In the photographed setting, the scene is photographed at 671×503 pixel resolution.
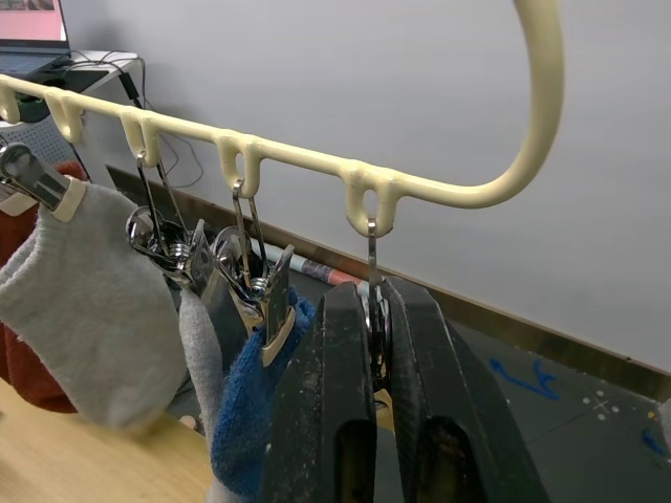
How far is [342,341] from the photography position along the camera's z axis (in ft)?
0.236

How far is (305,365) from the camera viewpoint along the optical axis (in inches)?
2.73

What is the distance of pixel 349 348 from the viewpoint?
0.230ft

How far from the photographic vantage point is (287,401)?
0.064 metres

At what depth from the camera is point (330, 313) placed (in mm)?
79

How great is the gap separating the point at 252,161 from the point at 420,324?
102 millimetres

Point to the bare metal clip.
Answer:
(369, 258)

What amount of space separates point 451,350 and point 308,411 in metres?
0.027

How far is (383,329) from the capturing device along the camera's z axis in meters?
0.085

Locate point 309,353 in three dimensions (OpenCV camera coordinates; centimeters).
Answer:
(-0.4, 1.8, 7.1)

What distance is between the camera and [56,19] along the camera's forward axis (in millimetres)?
962

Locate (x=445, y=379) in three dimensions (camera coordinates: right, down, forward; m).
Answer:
(0.018, 0.021, 0.065)

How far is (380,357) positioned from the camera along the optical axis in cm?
8.4
